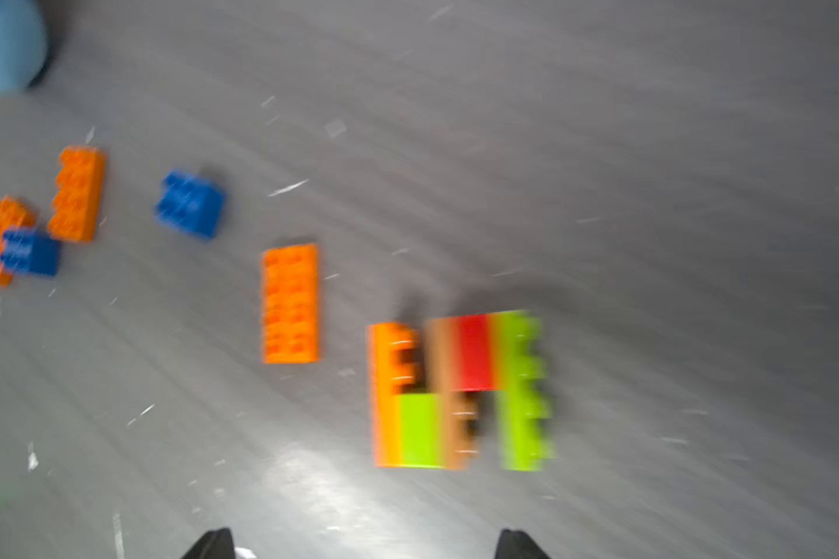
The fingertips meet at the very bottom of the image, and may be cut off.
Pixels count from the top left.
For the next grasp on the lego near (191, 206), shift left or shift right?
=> Left
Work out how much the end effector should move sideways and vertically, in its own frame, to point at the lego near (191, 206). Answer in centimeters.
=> Left by 11.7 cm; up by 3.9 cm
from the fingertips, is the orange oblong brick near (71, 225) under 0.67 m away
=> Yes
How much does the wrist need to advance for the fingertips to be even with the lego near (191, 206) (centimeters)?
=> 18.8 cm
